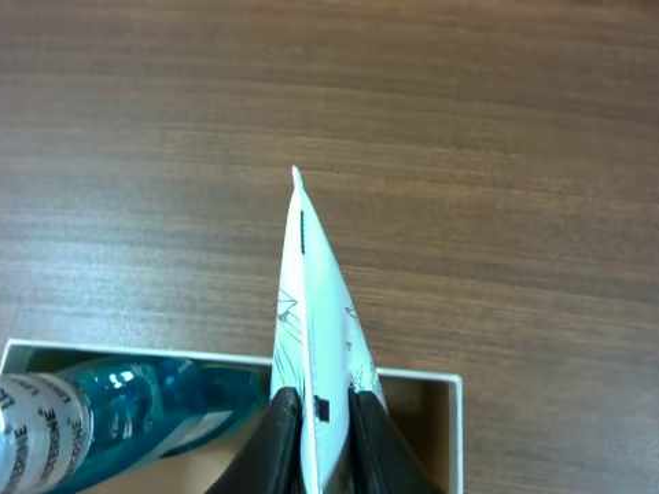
pixel (525, 295) depth value (centimeters): 27.8
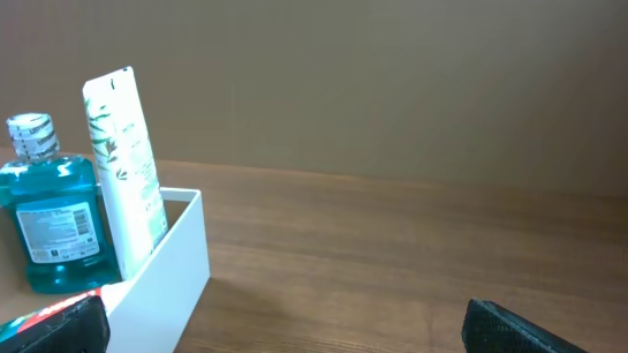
the bottle at (51, 208) depth value (centimeters): 31.2
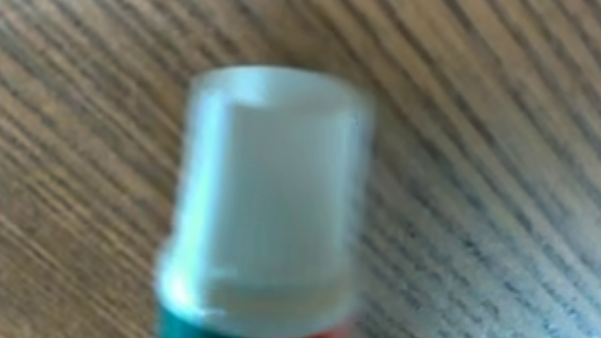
pixel (185, 100) depth value (centimeters): 7.8
